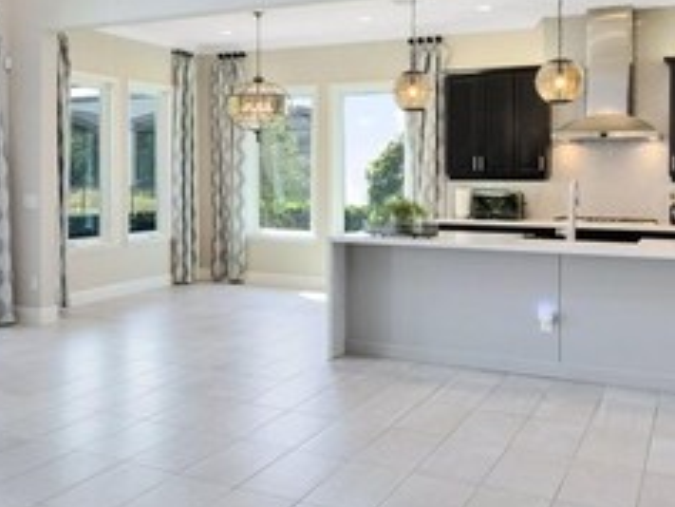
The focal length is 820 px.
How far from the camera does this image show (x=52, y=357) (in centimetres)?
628

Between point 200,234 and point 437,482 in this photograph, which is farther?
point 200,234

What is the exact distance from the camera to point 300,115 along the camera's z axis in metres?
10.6

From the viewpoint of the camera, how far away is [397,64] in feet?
33.0

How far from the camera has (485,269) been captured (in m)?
6.36

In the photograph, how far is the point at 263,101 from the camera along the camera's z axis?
8.11m

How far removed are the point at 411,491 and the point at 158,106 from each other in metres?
7.45

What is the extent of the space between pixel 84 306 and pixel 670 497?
6.32 meters

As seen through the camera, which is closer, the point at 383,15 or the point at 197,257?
the point at 383,15

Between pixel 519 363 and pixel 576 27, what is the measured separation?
14.3ft

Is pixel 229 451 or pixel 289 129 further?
pixel 289 129

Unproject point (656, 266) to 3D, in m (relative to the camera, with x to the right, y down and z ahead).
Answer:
(2.05, 0.05, 5.98)

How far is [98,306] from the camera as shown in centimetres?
881

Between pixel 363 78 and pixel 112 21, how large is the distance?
3924mm

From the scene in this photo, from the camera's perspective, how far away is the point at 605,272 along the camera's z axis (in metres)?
6.07

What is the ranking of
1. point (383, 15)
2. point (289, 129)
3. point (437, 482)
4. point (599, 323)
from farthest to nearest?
1. point (289, 129)
2. point (383, 15)
3. point (599, 323)
4. point (437, 482)

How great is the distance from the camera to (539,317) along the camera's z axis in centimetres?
620

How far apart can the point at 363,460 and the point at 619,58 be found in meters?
5.92

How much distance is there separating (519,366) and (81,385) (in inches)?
123

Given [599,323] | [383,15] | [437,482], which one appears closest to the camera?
[437,482]

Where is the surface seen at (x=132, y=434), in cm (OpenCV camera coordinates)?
(-117, 101, 457)

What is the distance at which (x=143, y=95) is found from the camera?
1008 cm

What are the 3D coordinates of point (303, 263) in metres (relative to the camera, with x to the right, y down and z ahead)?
(-0.51, 0.10, 10.70)
